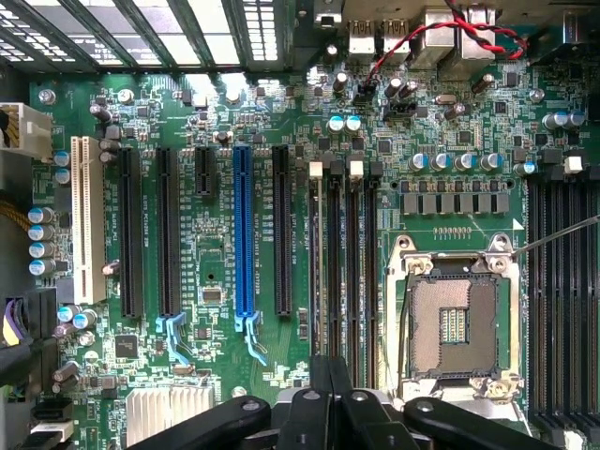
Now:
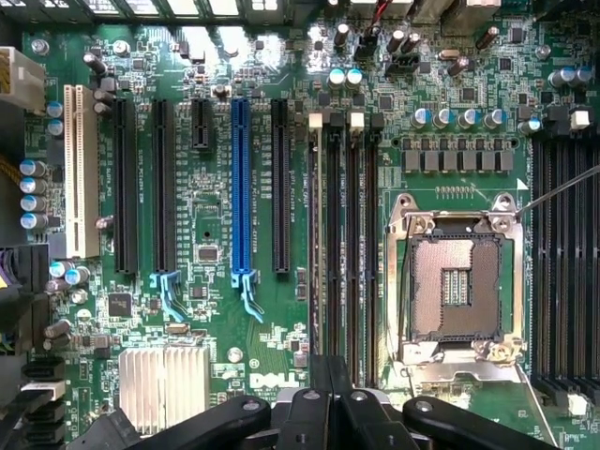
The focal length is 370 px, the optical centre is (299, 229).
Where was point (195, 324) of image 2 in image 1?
[200, 364]
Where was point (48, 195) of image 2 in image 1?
[55, 240]
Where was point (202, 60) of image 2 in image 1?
[205, 107]
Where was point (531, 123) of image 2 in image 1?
[526, 166]
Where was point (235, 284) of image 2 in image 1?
[239, 328]
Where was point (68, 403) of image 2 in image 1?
[76, 443]
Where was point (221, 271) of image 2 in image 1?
[225, 312]
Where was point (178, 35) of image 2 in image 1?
[181, 82]
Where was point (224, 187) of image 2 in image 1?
[227, 231]
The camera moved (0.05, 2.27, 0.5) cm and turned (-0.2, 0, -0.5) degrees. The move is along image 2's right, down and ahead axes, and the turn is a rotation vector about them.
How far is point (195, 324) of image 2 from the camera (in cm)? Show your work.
In image 1: (200, 364)
Lens distortion: small
With the camera's turn undone = (200, 364) rotated by (0.2, 0, 0.5) degrees = (199, 362)
Disparity in y = 362 - 324 = 38 px
Pixels from centre = 362 - 229 = 133 px
Depth = (focal length * move down - pixels from centre * move ahead) / disparity = (370 * 2.27 - 133 * 0.5) / 38 = (839.9 - 66.5) / 38 = 773.4 / 38 = 20.4 cm
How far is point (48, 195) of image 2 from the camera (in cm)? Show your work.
In image 1: (55, 240)
Lens distortion: small
With the camera's turn undone = (55, 240) rotated by (0.2, 0, 0.5) degrees = (55, 237)
Disparity in y = 237 - 195 = 42 px
Pixels from centre = 237 - 229 = 8 px
Depth = (focal length * move down - pixels from centre * move ahead) / disparity = (370 * 2.27 - 8 * 0.5) / 42 = (839.9 - 4) / 42 = 835.9 / 42 = 19.9 cm
